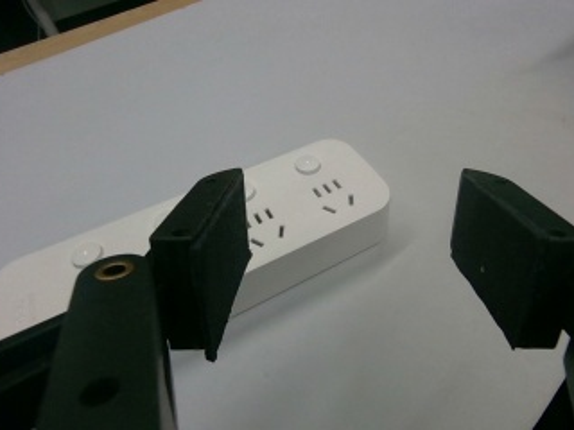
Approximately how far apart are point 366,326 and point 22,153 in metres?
0.300

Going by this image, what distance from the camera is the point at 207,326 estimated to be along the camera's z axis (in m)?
0.083

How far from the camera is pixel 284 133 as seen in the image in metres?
0.310

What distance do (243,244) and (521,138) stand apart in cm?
25.8

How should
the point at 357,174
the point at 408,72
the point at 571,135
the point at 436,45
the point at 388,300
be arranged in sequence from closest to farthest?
1. the point at 388,300
2. the point at 357,174
3. the point at 571,135
4. the point at 408,72
5. the point at 436,45

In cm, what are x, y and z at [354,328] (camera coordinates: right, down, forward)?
(3.5, 5.8, 19.5)

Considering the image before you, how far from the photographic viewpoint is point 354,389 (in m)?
0.176

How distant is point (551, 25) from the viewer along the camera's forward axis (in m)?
0.384

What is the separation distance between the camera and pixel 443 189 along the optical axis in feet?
0.823

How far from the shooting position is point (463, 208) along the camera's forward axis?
3.94 inches

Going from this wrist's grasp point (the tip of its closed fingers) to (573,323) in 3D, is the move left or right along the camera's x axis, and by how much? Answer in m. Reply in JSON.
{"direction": "right", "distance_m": 0.036}

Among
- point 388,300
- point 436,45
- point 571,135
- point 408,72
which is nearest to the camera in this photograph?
point 388,300

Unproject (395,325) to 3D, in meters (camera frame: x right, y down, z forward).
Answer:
(0.056, 0.056, 0.194)

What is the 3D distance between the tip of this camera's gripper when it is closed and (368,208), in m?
0.099

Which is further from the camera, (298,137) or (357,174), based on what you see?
(298,137)

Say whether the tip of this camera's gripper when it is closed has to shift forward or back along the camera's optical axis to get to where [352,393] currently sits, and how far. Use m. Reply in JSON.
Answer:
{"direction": "forward", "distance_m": 0.065}

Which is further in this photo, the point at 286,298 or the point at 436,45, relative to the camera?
the point at 436,45

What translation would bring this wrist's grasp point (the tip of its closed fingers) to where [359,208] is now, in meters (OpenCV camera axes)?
(0.019, -0.005, 0.097)

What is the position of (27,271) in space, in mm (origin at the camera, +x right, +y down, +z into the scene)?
(-126, 28, 202)

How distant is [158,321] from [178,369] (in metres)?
0.144

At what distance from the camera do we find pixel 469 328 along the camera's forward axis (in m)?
0.187

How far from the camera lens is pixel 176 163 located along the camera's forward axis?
0.298m

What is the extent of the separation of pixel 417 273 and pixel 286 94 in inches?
8.19

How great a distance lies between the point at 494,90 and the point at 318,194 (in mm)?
214

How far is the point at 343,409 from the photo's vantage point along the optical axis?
0.171 metres

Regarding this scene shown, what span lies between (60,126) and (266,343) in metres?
0.271

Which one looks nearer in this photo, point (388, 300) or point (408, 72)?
point (388, 300)
